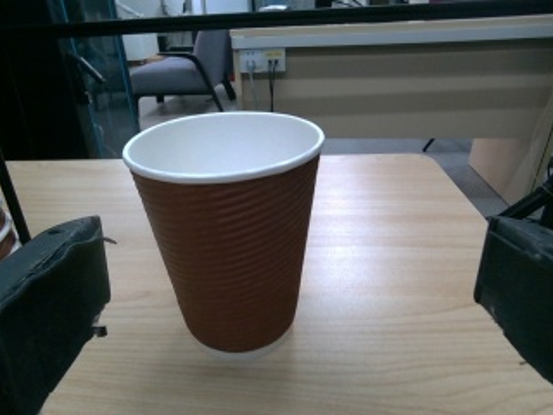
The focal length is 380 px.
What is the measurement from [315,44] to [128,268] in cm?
127.1

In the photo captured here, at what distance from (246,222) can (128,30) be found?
1.071 metres

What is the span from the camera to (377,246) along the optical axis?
11.10 inches

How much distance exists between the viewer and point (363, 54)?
137.2cm

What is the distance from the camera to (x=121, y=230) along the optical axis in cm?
31.1

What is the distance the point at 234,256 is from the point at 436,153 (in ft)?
7.659

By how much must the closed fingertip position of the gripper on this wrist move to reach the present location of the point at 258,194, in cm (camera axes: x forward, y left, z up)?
(2.6, 1.1, 1.1)

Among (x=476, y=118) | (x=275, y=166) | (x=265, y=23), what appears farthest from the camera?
(x=476, y=118)

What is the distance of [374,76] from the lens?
1.407 metres

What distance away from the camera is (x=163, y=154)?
186mm

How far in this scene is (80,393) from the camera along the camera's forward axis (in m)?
0.178

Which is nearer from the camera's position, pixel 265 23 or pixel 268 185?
pixel 268 185

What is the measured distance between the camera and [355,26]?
1.322 meters

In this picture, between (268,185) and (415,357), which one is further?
(415,357)

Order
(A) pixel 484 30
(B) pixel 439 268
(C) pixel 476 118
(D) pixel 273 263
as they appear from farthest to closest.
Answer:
(C) pixel 476 118 → (A) pixel 484 30 → (B) pixel 439 268 → (D) pixel 273 263

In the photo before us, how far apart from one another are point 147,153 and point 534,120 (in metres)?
1.674

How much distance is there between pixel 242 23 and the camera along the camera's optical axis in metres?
1.013

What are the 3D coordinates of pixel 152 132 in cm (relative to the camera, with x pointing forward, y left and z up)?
(18.1, 6.1, 3.7)

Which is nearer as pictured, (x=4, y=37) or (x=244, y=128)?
(x=244, y=128)

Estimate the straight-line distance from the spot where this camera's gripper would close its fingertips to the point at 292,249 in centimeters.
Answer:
5.8

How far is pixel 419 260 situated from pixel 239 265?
0.160 metres

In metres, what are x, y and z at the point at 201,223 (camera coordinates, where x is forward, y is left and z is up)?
(0.142, 0.029, -0.006)

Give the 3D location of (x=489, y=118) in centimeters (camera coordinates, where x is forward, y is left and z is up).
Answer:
(146.0, -81.1, 34.0)

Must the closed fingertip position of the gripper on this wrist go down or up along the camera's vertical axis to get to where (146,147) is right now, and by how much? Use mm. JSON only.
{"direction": "up", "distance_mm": 35}

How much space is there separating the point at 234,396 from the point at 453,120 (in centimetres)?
153.0

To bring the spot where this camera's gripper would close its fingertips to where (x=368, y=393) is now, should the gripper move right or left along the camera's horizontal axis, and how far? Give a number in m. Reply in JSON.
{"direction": "right", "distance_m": 0.039}

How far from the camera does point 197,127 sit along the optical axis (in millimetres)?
200
